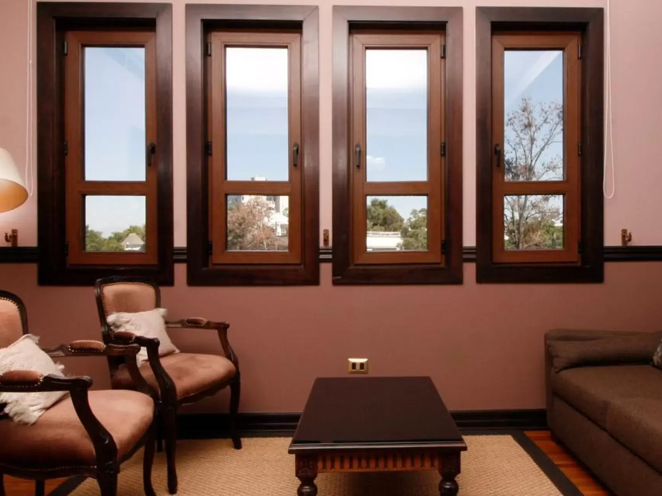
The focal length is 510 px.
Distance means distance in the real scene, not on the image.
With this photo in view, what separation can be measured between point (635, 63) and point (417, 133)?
5.21 ft

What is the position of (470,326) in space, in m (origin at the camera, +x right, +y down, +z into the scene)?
(0.97, 0.54, 3.40)

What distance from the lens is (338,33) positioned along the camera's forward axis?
3.44 m

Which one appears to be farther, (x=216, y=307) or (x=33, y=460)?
(x=216, y=307)

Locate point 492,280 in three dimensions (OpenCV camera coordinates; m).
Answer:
(1.12, 0.22, 3.37)

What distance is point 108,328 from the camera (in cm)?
295

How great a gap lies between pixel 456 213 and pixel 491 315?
0.74 m

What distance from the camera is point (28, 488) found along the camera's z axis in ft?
9.27

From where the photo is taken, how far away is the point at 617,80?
10.9 ft

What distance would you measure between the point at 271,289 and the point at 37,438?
1.73 metres

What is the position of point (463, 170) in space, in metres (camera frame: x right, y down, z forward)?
(0.92, -0.53, 3.40)

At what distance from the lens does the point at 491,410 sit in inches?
133

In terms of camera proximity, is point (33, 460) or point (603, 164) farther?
point (603, 164)

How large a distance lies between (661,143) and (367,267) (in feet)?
7.31

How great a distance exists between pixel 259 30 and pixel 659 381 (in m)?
3.32

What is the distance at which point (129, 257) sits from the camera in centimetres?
368

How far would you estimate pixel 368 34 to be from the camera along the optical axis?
353cm

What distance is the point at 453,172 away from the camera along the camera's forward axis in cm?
339

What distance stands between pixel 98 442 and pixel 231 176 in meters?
2.09

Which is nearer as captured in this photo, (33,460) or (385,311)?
(33,460)

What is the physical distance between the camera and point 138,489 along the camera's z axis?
2732 mm
